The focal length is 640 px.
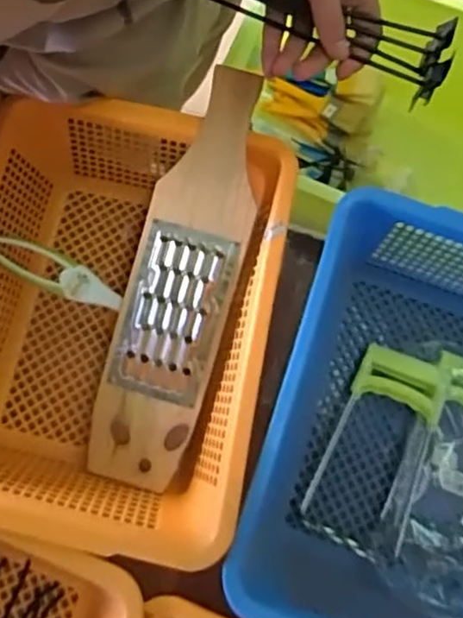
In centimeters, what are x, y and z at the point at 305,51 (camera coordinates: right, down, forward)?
(5.6, -19.9, 46.8)

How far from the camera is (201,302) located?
579 mm

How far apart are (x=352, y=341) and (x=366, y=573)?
0.211 meters

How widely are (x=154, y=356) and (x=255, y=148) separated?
0.214 m

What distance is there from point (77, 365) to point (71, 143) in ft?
0.742

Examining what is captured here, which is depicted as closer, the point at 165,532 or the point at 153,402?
the point at 165,532

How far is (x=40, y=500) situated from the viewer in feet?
1.780

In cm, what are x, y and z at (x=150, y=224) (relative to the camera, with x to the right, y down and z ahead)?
(-7.6, -8.0, 58.0)

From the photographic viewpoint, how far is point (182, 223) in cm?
57.8

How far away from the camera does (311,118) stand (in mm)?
1127

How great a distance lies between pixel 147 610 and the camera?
0.528 meters

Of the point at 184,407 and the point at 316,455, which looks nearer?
the point at 184,407

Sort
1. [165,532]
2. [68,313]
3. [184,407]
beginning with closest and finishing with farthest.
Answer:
[165,532] < [184,407] < [68,313]

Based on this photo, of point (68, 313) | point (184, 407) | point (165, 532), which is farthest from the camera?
point (68, 313)

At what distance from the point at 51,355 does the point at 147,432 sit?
5.34 inches

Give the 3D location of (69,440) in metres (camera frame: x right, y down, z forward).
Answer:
(-0.161, 0.123, 0.648)

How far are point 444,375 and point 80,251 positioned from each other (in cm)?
38.9

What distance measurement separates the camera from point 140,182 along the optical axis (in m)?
0.682

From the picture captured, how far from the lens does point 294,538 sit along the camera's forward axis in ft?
2.182

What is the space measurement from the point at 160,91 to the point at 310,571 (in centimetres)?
49.4

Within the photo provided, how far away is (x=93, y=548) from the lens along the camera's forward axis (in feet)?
1.729

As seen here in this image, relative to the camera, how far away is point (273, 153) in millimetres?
581
